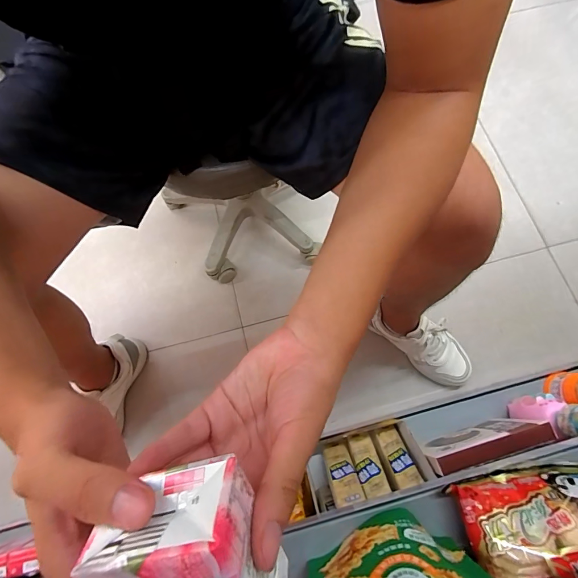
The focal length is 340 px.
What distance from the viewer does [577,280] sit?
2.800ft

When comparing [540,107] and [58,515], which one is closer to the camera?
[58,515]

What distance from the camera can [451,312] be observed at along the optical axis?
0.804 metres

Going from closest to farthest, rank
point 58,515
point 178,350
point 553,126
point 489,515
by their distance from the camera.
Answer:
point 58,515 → point 489,515 → point 178,350 → point 553,126

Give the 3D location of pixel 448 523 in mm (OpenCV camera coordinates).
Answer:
(178, 262, 376)

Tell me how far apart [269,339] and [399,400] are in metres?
0.607

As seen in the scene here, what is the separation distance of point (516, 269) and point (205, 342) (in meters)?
0.813

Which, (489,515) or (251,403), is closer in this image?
(251,403)

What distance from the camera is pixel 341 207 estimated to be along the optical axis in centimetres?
28.0

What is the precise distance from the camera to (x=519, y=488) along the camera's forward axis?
35.9 centimetres

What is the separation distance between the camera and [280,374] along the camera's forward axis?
0.751 ft

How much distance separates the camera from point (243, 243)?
87.0 cm

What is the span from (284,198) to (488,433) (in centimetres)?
67.9

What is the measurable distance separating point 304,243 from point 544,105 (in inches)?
38.12

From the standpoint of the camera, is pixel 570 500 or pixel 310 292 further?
pixel 570 500

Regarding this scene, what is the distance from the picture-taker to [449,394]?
2.550ft

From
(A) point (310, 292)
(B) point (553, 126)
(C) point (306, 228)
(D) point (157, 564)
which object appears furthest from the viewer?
(B) point (553, 126)

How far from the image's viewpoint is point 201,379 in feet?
2.565

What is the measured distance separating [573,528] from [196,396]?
25.82 inches

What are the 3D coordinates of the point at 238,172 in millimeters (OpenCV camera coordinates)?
(-79, -181, 520)

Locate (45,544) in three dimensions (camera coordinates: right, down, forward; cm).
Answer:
(-12.1, 12.7, 16.7)

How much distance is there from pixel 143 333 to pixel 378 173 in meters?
0.728

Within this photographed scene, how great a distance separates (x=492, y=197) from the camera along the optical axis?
0.312 metres
